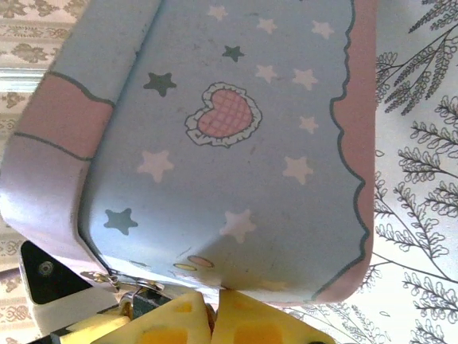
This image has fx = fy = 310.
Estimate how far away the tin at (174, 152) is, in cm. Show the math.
Real size ≈ 7.5 cm
Opposite edges: (5, 152), (373, 152)
Size in pixels = 373 - 5 = 368 px
Distance = focal length · real size / size in pixels = 310 · 7.5 / 368 = 6.3 cm
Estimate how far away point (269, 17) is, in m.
0.078
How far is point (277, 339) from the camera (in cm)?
6.9
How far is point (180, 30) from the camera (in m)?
0.073
